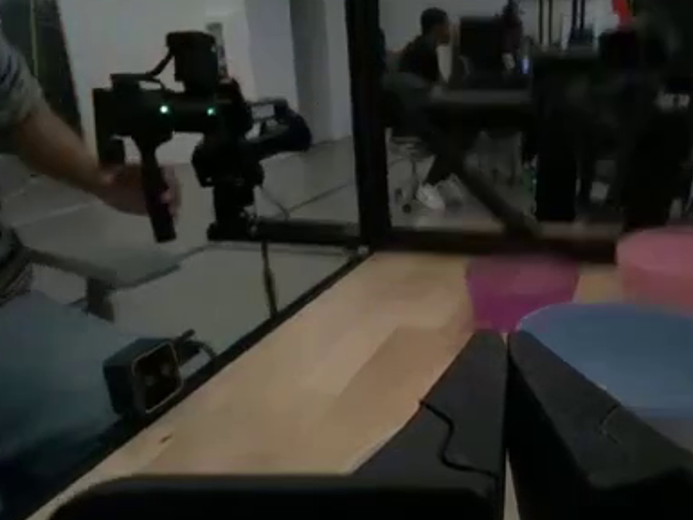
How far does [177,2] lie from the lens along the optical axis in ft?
13.778

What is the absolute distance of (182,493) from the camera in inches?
1.51

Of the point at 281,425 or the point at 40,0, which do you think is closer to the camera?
the point at 281,425

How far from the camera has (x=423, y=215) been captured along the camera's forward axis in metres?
0.950

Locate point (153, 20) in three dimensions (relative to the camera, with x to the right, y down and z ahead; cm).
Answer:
(-127.9, -161.9, 418.7)

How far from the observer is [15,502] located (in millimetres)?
395

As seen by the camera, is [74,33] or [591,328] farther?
[74,33]

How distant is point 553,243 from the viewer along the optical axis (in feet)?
2.455

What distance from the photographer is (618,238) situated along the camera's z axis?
72.7 cm

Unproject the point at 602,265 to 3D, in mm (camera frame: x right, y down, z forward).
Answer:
(323, 7, 704)

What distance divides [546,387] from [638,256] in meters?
0.548

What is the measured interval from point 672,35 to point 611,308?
307 millimetres

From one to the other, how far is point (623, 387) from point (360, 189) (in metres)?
0.490

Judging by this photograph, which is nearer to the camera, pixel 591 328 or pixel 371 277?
pixel 591 328

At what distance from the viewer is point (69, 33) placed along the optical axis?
4089mm

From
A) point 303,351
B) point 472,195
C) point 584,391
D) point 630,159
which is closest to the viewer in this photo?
point 584,391

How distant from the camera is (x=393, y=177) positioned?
0.834 m

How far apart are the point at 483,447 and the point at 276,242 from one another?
2.858 feet

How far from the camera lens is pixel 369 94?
0.765 metres

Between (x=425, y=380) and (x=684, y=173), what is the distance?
41.3 centimetres

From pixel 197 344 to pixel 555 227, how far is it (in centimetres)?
53.8

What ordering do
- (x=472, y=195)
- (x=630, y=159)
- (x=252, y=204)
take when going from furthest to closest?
(x=252, y=204) → (x=472, y=195) → (x=630, y=159)

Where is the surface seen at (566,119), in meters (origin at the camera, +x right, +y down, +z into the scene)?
(0.208, -0.133, 0.531)
